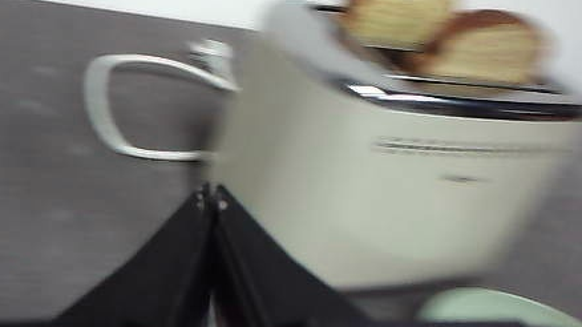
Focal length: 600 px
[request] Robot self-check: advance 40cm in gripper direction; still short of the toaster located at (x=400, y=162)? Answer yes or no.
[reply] No
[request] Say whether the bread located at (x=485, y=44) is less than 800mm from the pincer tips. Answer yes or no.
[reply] Yes
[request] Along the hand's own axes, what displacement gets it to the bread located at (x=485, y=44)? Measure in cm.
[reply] Move 17.8cm right, 4.2cm down and 26.2cm forward.
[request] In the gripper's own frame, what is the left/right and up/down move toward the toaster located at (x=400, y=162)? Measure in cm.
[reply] You'd move 11.9cm right and 10.8cm down.
